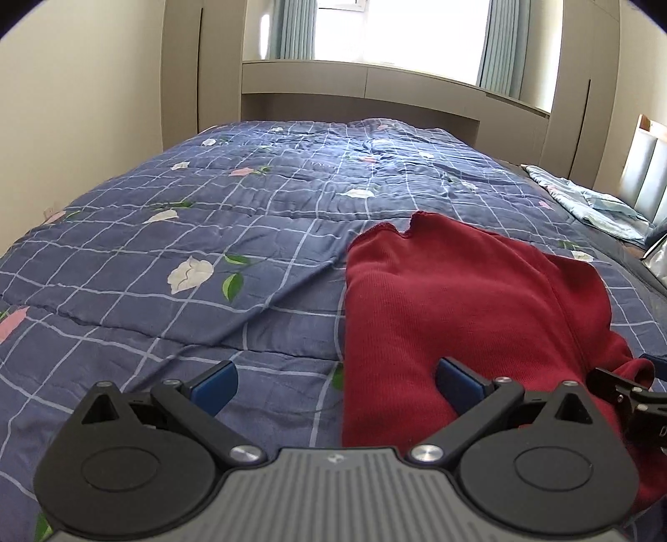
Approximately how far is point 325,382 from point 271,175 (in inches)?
16.54

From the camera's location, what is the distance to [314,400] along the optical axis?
0.172m

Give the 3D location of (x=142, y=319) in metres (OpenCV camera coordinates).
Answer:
(-0.152, 0.024, 0.206)

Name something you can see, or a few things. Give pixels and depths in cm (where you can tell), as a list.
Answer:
- blue checked quilt (234, 234): 32.1 cm
- headboard (650, 167)
- light blue folded cloth (592, 204): 77.3 cm
- dark red knitted garment (467, 304): 17.6 cm

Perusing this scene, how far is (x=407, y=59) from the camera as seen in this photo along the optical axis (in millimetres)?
1648

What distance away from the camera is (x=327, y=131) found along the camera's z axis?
93.5 centimetres

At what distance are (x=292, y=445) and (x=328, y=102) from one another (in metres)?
1.861

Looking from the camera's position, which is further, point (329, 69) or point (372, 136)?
point (329, 69)

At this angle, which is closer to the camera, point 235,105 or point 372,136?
point 372,136

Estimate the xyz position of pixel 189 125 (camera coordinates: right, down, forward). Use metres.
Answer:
(-0.888, -0.982, 1.520)

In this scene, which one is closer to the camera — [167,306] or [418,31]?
[167,306]

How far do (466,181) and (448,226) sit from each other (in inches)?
15.93

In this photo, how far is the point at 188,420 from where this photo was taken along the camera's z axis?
0.232ft

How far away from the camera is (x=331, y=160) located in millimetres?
630

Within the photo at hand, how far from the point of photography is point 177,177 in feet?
1.594

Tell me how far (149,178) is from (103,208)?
0.473 ft

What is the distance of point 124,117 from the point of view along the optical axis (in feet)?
3.759

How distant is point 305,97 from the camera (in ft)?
5.226
